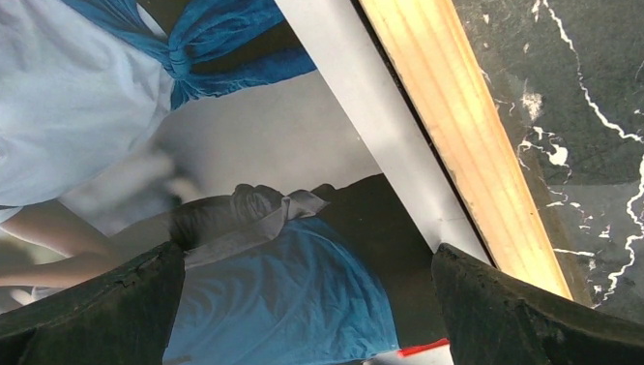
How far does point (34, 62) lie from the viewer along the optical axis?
112 mm

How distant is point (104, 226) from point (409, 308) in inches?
4.65

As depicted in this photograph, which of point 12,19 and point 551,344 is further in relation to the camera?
point 12,19

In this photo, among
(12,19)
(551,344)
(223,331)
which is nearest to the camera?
(551,344)

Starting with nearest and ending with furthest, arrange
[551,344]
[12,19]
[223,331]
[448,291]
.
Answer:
[551,344] → [12,19] → [448,291] → [223,331]

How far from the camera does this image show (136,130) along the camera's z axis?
0.124 meters

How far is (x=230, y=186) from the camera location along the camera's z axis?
13.5 cm

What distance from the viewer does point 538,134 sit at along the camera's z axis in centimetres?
13.2

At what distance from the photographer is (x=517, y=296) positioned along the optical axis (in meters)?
0.093

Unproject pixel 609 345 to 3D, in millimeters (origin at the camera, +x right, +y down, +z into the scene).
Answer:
(43, 24, 61)

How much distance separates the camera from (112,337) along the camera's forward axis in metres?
0.094

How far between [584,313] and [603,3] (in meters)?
0.082

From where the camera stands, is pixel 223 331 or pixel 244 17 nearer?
pixel 244 17

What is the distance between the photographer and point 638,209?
0.148 metres

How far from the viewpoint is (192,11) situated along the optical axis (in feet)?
0.352

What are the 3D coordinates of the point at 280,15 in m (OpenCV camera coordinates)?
(-0.011, -0.043, 0.109)

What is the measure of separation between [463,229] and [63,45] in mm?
135

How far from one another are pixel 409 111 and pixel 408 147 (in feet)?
0.039

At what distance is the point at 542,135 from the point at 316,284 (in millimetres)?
93

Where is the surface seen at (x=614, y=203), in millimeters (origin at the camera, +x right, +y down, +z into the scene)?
(102, 7, 146)

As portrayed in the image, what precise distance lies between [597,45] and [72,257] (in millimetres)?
183

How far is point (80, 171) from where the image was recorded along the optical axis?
0.131m

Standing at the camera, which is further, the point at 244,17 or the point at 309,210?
the point at 309,210
